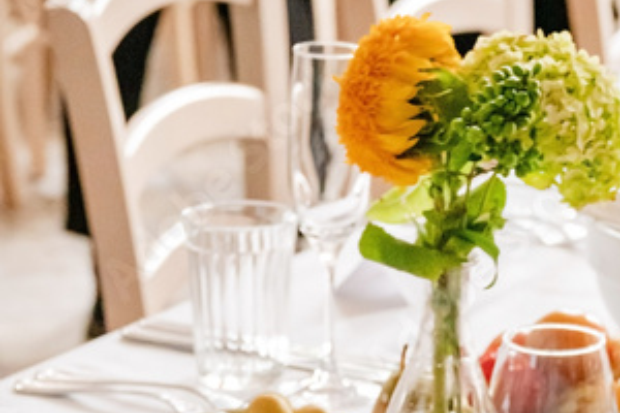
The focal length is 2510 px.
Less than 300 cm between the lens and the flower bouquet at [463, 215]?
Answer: yes
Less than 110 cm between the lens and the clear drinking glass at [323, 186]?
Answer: no
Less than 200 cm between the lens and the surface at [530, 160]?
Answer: yes
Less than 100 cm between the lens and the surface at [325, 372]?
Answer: no
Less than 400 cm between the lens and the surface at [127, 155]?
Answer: yes
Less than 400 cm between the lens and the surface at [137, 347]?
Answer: yes
